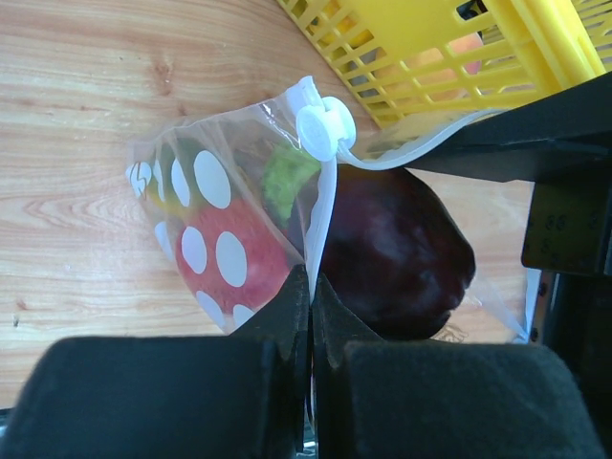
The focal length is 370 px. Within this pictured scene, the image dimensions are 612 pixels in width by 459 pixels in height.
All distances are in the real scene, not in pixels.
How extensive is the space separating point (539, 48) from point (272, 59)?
0.800 ft

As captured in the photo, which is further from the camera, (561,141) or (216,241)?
(216,241)

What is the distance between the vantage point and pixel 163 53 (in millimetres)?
313

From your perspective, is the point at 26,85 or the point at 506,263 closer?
the point at 26,85

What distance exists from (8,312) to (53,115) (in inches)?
6.44

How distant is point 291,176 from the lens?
0.128 m

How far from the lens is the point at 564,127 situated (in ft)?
0.362

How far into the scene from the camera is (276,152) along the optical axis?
131mm

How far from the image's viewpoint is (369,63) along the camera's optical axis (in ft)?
0.939

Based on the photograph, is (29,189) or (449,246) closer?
(449,246)

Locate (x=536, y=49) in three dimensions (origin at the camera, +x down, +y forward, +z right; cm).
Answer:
(-7.7, 15.5, 9.5)

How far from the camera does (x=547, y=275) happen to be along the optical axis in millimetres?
157

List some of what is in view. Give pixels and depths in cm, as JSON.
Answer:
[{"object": "zipper strip", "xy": [320, 205], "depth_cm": 11.6}]

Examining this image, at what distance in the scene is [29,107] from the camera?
0.288m

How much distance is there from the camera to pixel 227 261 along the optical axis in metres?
0.190

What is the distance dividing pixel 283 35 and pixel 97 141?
18.8 centimetres

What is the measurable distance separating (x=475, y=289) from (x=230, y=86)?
359 millimetres

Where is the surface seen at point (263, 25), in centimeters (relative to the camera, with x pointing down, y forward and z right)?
(-18.8, 33.6, -4.4)
